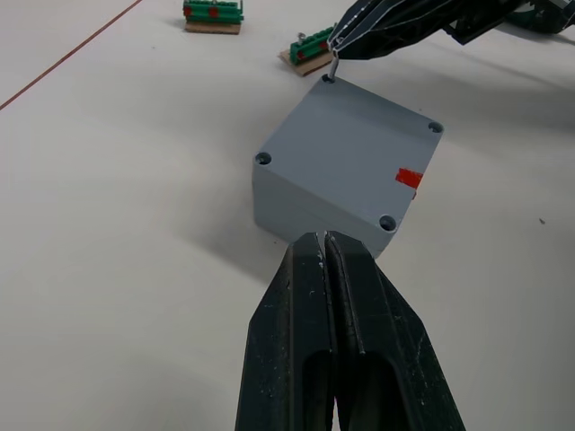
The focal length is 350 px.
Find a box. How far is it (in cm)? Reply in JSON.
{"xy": [346, 171], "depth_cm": 15.9}
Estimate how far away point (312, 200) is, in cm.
15.6
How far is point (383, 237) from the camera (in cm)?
14.9
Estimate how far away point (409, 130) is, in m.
0.17
